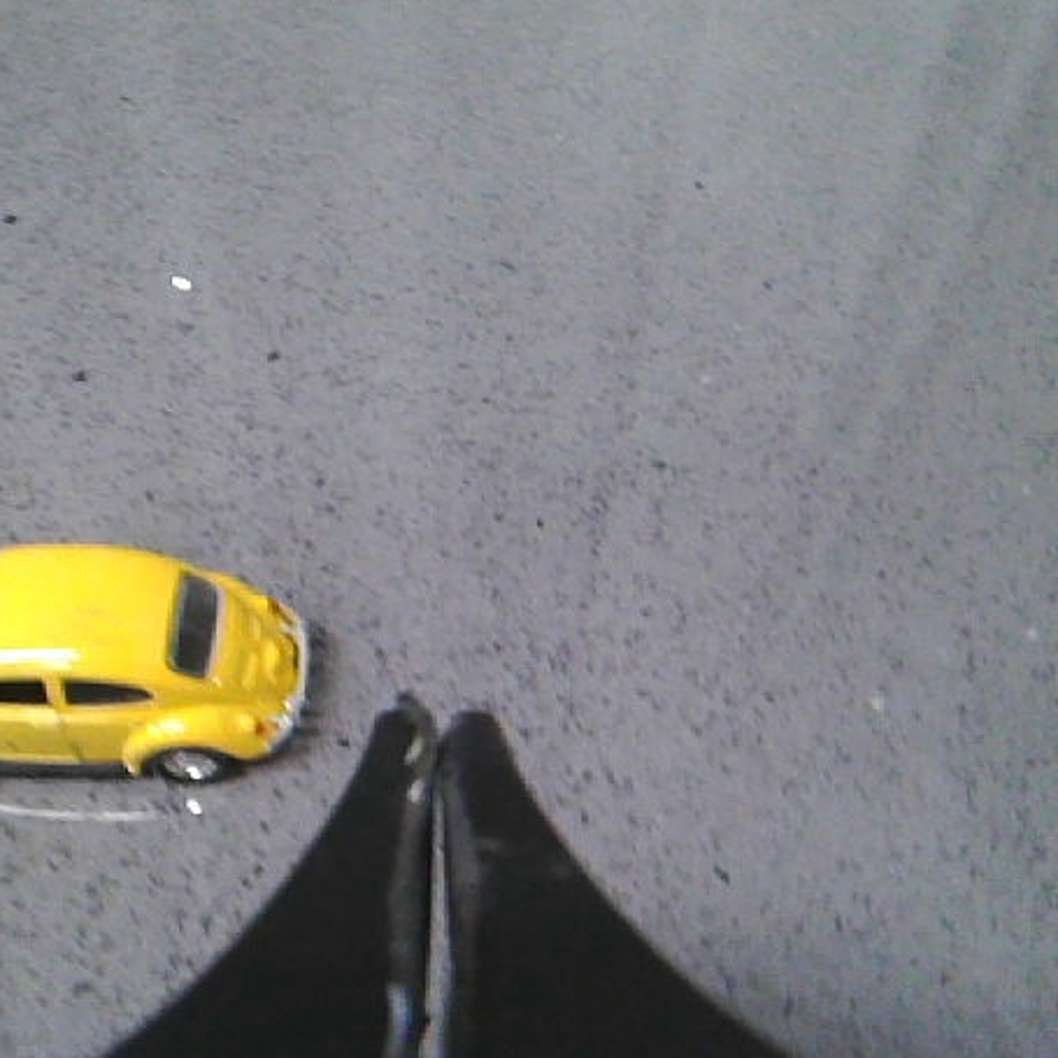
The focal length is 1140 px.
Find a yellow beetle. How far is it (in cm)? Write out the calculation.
Position in the image: (77, 654)
Edge pixels: (60, 764), (63, 545)
Size in pixels = √((63 - 60)² + (764 - 545)²) = 219 px
Real size ≈ 4.9 cm
Depth = focal length · real size / size in pixels = 1140 · 4.9 / 219 = 25.5 cm
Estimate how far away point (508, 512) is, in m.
0.318
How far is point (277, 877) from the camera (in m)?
0.247
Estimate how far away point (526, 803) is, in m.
0.093
